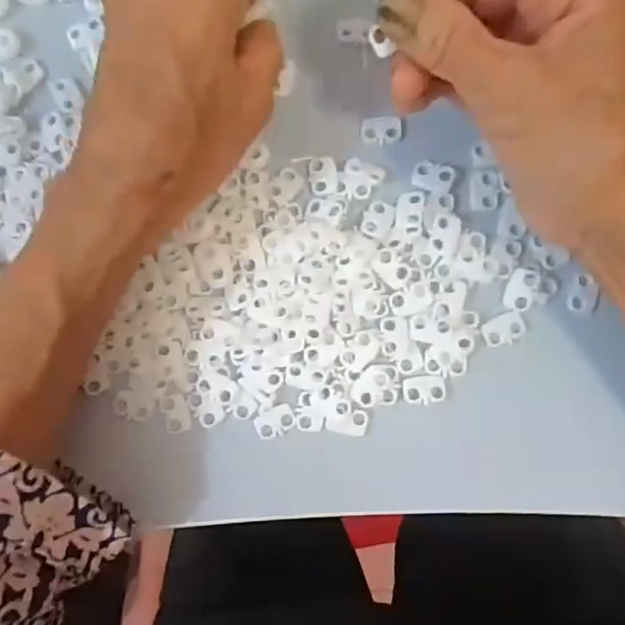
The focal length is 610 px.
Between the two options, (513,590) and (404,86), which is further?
(513,590)

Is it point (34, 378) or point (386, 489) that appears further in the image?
point (386, 489)

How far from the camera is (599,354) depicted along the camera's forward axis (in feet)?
0.897

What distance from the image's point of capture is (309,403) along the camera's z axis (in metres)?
0.268

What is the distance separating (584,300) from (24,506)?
0.247 m

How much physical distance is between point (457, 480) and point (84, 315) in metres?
0.191

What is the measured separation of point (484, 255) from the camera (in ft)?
0.916

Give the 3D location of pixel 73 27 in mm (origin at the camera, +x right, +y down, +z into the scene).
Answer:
(-117, -138, 304)

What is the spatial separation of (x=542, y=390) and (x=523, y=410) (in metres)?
0.013

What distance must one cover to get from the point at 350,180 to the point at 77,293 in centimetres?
13.4

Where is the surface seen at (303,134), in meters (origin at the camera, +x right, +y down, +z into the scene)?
(-0.005, -0.083, 0.298)

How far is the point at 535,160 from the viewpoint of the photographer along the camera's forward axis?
217 millimetres

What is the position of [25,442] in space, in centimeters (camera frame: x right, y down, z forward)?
(-11.1, 5.0, 22.3)

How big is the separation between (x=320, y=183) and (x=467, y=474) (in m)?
0.156

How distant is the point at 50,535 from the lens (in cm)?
22.1

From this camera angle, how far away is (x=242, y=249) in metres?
0.276

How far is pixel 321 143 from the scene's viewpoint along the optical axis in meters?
0.298

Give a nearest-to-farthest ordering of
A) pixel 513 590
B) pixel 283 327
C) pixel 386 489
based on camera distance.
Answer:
pixel 283 327 → pixel 386 489 → pixel 513 590

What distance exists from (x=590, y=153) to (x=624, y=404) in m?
0.119

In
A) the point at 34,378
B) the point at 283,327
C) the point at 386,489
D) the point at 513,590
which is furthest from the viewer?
the point at 513,590

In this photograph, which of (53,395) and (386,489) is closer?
(53,395)

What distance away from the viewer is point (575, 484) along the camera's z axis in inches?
11.05

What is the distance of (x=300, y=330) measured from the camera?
0.269 meters
